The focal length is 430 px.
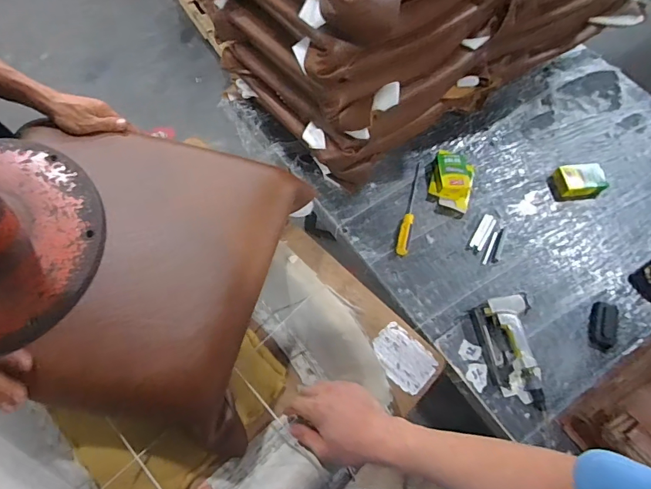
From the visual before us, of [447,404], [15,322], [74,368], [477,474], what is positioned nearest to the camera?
[15,322]

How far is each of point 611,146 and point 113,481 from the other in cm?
144.1

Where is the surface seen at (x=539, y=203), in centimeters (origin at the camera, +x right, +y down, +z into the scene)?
(55.1, -10.4, 122.0)

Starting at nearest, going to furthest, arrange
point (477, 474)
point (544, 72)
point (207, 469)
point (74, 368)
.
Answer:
point (477, 474), point (74, 368), point (207, 469), point (544, 72)

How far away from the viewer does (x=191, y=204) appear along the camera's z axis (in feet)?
2.100

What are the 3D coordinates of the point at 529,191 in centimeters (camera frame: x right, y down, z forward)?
(53.3, -13.7, 123.7)

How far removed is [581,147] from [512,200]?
0.918 feet

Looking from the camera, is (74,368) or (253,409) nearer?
(74,368)

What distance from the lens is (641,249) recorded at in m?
1.194

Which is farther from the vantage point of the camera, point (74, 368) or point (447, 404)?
point (447, 404)

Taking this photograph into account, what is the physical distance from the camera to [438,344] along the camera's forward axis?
102.0 cm

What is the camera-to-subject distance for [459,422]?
1.567m

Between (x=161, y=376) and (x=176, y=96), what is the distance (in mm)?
2054

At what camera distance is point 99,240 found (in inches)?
9.70

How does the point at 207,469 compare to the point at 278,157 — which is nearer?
the point at 207,469

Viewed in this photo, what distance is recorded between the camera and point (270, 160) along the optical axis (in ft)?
4.044

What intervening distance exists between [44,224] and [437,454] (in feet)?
1.478

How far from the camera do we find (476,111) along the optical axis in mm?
1268

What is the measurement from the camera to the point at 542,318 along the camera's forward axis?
107.9cm

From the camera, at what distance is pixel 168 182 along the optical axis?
0.650m

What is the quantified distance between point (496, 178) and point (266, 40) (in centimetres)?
70.4

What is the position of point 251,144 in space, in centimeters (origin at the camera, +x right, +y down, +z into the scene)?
(-22.8, -29.5, 128.8)

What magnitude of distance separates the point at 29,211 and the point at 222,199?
0.405m
